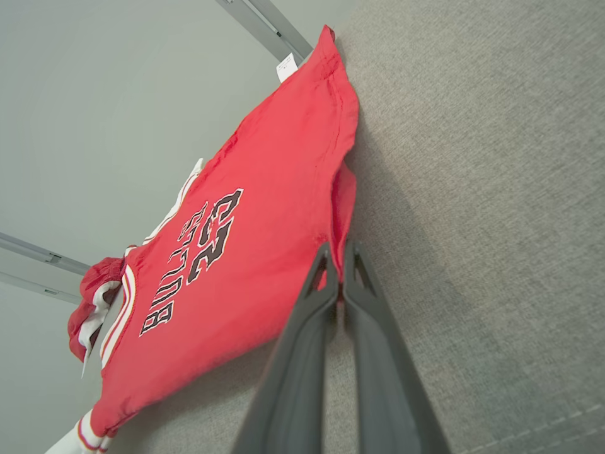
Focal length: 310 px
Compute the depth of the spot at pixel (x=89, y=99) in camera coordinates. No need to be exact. about 704mm
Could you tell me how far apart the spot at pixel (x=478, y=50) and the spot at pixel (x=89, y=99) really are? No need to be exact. about 804mm
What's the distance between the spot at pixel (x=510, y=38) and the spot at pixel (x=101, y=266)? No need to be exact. about 697mm
